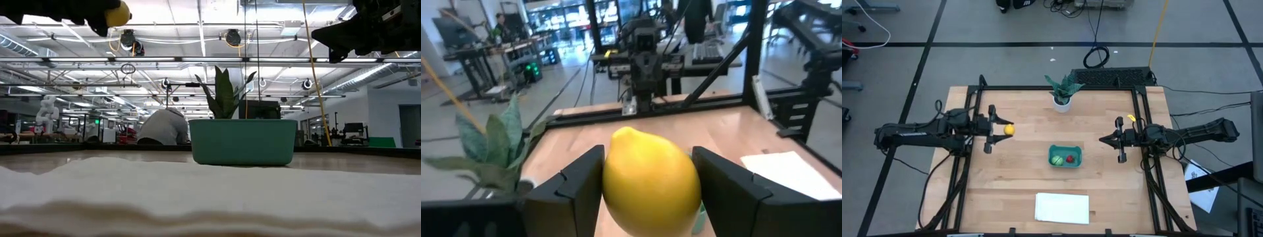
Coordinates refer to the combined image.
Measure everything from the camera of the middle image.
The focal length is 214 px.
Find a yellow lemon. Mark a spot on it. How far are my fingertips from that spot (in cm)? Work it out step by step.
Where the fingertips would meet: at (652, 158), depth ≈ 11.0 cm
Yellow lemon: at (650, 178), depth ≈ 8.3 cm
Forward = object depth - fingertip depth = 8.3 - 11.0 = -2.7 cm
Right of the fingertips ≈ -0.3 cm
Down from the fingertips ≈ 0.3 cm
Total distance = √(forward² + right² + down²) = √((-2.7)² + (-0.3)² + 0.3²) = 2.7 cm
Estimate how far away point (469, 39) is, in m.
3.499
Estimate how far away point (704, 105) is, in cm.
75.1
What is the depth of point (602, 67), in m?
1.233
